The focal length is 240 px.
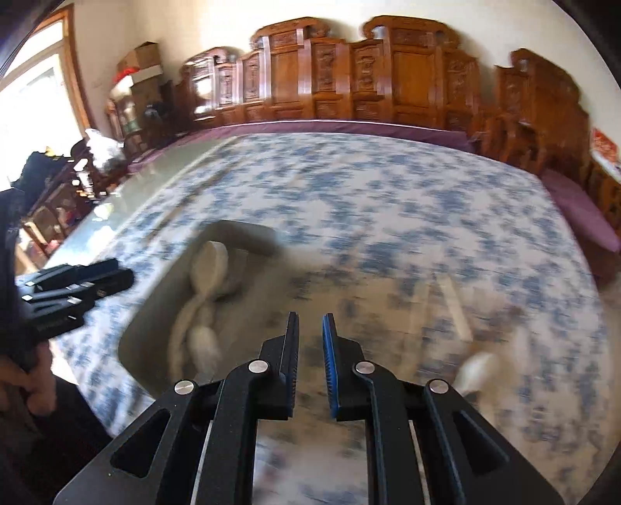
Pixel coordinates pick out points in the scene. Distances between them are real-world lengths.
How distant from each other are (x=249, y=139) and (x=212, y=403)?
76.7 centimetres

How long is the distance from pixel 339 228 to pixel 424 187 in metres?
0.199

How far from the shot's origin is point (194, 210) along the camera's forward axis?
16.60 inches

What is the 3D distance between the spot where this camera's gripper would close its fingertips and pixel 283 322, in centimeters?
11.9

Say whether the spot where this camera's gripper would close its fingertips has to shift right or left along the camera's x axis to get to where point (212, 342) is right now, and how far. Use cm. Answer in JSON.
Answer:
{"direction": "left", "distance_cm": 9.5}

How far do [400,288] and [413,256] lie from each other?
0.056 m

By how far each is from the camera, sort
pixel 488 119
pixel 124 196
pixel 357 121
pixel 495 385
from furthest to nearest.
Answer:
pixel 357 121 > pixel 488 119 > pixel 124 196 > pixel 495 385

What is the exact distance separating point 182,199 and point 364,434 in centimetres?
52.1

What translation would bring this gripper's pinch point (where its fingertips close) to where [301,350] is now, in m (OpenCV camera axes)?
(-0.009, 0.048, 0.090)

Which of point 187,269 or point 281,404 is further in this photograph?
point 187,269

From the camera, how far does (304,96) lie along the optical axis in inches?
44.63

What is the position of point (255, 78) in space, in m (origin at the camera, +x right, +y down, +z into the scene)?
(-0.338, -1.157, 1.155)

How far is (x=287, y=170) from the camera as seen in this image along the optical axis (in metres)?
0.478

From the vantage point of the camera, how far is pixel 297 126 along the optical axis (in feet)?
3.635

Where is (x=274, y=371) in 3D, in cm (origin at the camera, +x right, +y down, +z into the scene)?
(-1.2, 3.9, 7.9)

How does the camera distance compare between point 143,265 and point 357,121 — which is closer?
point 143,265

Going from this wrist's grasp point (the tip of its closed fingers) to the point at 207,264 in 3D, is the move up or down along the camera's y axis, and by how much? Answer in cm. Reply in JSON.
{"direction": "up", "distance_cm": 3.4}

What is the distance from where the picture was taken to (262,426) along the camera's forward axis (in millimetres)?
170

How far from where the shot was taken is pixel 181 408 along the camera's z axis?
5.5 cm

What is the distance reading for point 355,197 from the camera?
1.242 feet

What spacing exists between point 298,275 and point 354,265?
0.221 ft

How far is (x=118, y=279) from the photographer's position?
5.99 inches

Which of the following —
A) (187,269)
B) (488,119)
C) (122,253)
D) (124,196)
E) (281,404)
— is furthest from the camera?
(488,119)

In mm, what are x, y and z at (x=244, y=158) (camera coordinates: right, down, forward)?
(-168, -270, 567)

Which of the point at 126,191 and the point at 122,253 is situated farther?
the point at 126,191

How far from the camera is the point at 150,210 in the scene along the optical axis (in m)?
0.461

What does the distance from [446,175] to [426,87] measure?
2.878 ft
